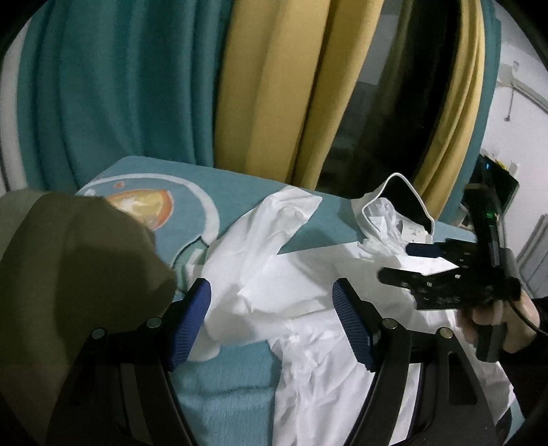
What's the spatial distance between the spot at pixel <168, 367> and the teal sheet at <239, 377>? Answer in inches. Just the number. 4.6
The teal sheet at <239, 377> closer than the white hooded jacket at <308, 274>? yes
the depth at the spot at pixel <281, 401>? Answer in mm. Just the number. 128
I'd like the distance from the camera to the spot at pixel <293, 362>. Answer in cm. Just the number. 15.9
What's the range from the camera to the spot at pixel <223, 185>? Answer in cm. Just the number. 35.8
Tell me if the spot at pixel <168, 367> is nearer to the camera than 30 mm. no
